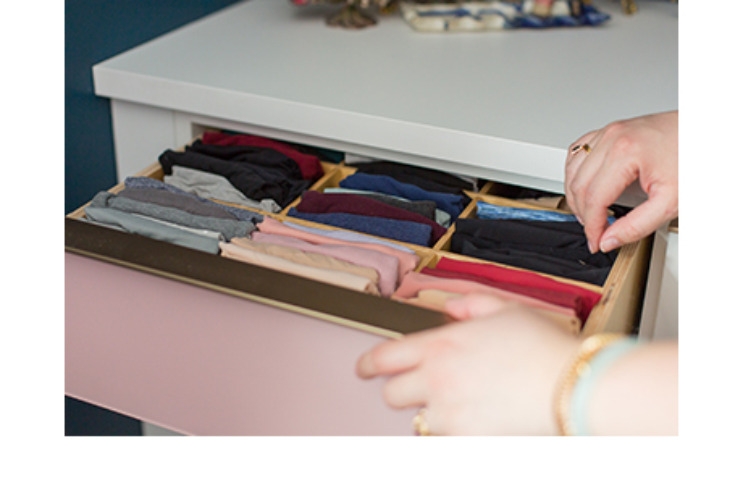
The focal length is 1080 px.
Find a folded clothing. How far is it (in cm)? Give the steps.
Pixel: (469, 288)
Endpoints: (402, 280), (574, 310)
Span in pixels = √((574 − 402)² + (310 − 280)²) = 175 px
True span ≈ 14.2 cm
Distance = focal length × true span ÷ span in pixels = 1080 × 14.2 ÷ 175 = 87.6 cm
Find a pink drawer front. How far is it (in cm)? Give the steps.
Pixel: (214, 359)
Endpoints: (65, 320), (414, 414)
Span in pixels = √((414 − 65)² + (414 − 320)²) = 361 px
True span ≈ 28.7 cm
Distance = focal length × true span ÷ span in pixels = 1080 × 28.7 ÷ 361 = 85.9 cm
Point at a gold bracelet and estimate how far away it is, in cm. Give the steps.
Pixel: (574, 377)
Endpoints: (558, 427), (598, 335)
Span in pixels = √((598 − 558)² + (427 − 335)²) = 100 px
True span ≈ 6.2 cm
Distance = focal length × true span ÷ span in pixels = 1080 × 6.2 ÷ 100 = 67.0 cm
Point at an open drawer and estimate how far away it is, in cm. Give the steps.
Pixel: (341, 299)
Endpoints: (65, 246), (642, 294)
Span in pixels = √((642 − 65)² + (294 − 246)²) = 579 px
True span ≈ 44.2 cm
Distance = focal length × true span ÷ span in pixels = 1080 × 44.2 ÷ 579 = 82.4 cm
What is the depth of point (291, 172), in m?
1.135
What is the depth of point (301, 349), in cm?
81.7
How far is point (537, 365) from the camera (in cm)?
67.5
